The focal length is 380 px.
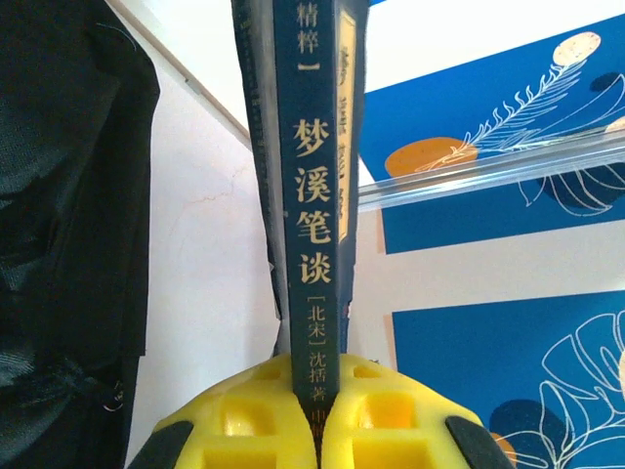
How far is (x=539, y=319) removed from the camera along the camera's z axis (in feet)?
2.012

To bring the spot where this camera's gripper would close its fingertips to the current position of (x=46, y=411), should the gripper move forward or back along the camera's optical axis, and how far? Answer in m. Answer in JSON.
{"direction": "forward", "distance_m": 0.117}

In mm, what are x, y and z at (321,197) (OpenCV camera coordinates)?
(1, -6, 62)

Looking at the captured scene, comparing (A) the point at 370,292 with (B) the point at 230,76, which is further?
(A) the point at 370,292

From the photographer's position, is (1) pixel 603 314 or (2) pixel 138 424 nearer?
(2) pixel 138 424

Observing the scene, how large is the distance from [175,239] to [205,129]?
0.161 meters

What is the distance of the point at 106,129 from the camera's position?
257mm

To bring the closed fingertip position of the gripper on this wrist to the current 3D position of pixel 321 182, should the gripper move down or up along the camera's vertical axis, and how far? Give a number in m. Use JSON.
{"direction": "up", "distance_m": 0.043}

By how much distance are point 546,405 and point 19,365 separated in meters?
0.658

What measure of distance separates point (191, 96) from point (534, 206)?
1.916ft

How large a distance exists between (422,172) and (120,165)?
580 mm

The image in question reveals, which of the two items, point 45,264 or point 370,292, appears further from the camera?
point 370,292

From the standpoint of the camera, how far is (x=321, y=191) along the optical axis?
0.061 meters

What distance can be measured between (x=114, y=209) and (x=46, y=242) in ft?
0.154

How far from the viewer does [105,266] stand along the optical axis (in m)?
0.249

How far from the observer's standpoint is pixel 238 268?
0.487 metres

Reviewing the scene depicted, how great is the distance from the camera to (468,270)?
26.70 inches

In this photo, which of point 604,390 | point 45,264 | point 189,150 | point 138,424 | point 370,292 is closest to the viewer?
point 45,264

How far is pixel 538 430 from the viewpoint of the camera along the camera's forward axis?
1.863ft

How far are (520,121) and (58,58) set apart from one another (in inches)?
23.74

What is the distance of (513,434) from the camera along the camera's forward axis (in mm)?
579

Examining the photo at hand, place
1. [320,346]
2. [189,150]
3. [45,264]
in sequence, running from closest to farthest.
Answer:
1. [320,346]
2. [45,264]
3. [189,150]

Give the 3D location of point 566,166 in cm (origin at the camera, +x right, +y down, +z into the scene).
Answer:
(43.6, -11.3, 65.4)

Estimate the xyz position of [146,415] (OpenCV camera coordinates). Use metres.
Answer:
(-0.140, 0.154, 0.320)

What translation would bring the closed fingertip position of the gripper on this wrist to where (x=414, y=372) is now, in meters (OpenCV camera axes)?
(0.172, 0.207, 0.565)

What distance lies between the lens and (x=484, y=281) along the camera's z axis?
662mm

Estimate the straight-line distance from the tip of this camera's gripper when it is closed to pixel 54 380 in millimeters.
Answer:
199
